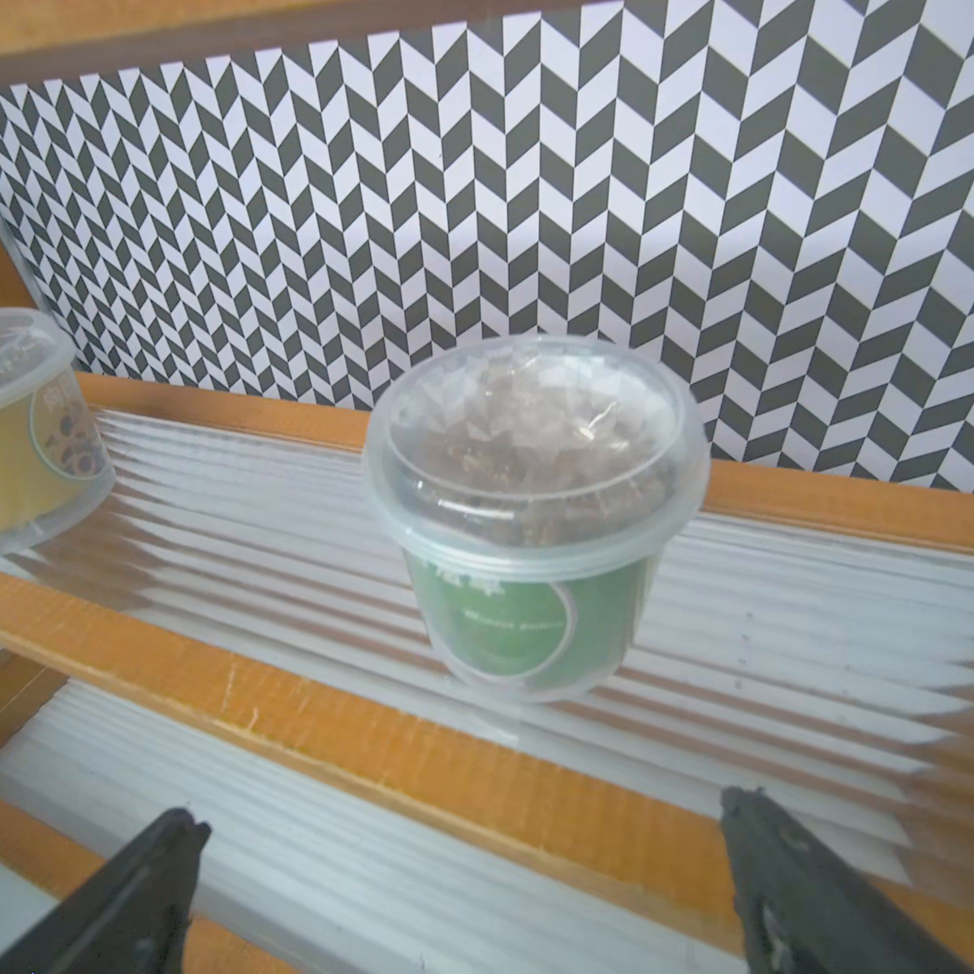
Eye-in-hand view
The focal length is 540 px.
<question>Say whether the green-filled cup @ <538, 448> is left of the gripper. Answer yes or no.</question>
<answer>No.</answer>
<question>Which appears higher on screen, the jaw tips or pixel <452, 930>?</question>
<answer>The jaw tips.</answer>
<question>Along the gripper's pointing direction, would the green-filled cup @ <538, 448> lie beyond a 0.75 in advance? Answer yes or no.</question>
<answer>Yes.</answer>
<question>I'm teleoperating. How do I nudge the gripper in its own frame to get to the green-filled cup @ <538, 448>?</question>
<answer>0.8 in to the right, 1.8 in up and 1.9 in forward.</answer>
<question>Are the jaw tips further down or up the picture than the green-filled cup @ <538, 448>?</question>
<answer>Down.</answer>
